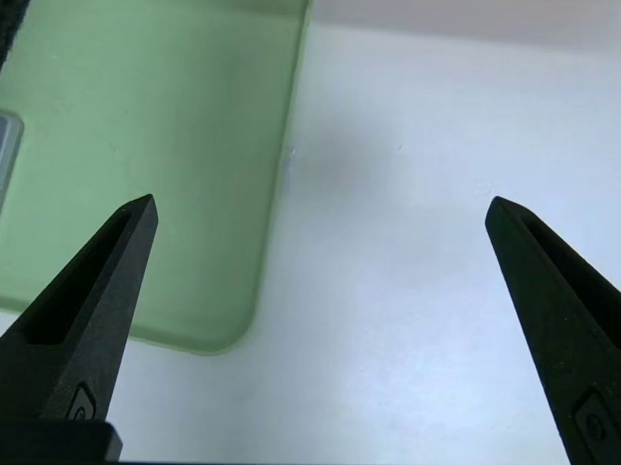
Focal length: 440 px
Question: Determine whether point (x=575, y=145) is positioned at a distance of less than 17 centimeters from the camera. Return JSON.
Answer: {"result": false}

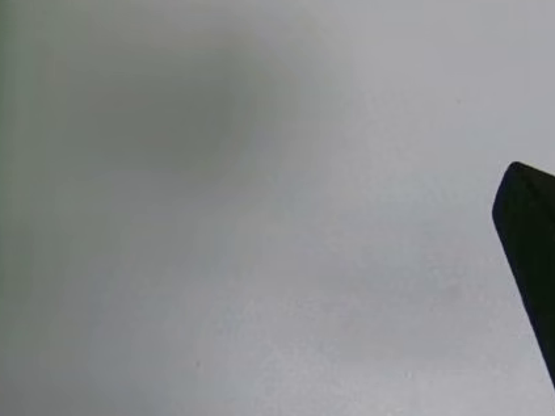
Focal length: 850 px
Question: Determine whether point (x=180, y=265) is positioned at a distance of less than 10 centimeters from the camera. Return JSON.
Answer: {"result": false}

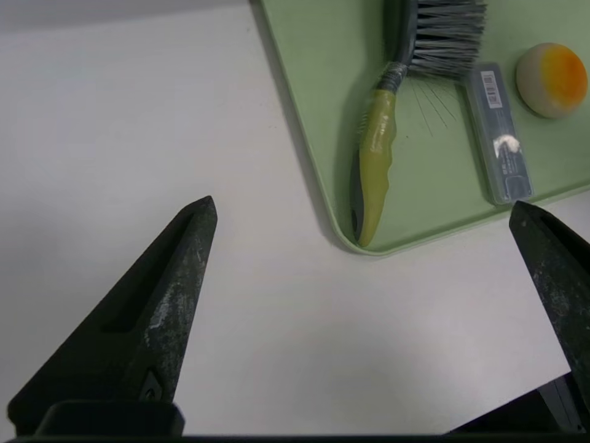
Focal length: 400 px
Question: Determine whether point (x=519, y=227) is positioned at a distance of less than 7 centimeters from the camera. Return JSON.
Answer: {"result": false}

